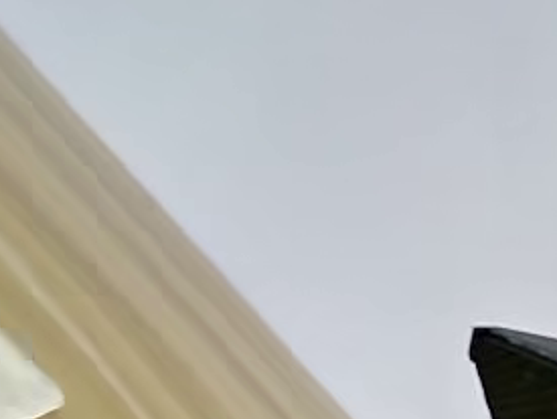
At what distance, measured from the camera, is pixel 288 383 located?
539 mm

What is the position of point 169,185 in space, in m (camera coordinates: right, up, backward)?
(-0.103, 0.023, -0.583)

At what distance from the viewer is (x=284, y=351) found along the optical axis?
57.9 cm

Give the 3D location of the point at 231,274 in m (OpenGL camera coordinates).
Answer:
(-0.043, -0.061, -0.575)

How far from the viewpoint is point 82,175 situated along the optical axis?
51.4 cm

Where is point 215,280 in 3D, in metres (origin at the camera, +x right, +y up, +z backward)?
(-0.059, -0.067, -0.584)

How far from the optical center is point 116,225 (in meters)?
0.498

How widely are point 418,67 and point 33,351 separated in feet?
1.335

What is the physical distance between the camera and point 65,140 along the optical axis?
0.536 metres

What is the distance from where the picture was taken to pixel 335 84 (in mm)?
566

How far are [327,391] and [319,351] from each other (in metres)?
0.041

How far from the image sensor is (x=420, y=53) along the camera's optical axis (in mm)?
562

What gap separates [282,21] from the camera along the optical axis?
569mm

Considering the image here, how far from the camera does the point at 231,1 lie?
0.573m
